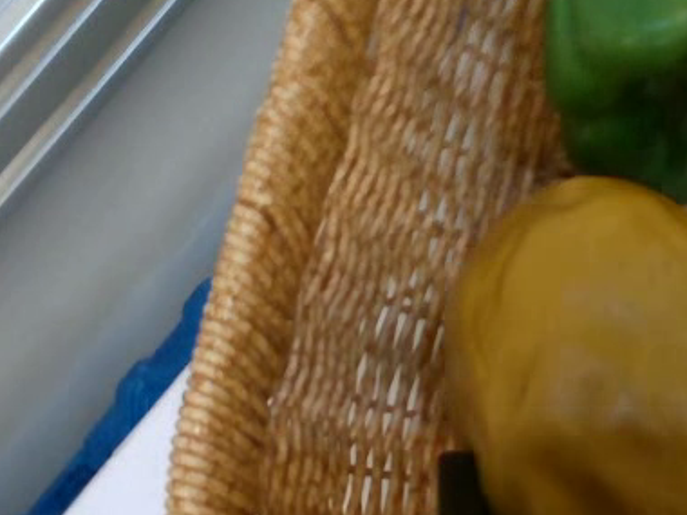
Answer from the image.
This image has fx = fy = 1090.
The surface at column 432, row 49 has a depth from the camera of 24.9 centimetres.
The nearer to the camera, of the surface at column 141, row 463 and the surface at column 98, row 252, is the surface at column 141, row 463.
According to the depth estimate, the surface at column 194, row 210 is 57.9 centimetres from the camera.
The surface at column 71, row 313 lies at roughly 55.4 centimetres from the camera.
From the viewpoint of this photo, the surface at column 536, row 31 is 26.3 centimetres away.
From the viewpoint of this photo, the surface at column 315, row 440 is 22.5 centimetres away.
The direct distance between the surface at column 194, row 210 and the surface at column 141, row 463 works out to 29.0 centimetres.
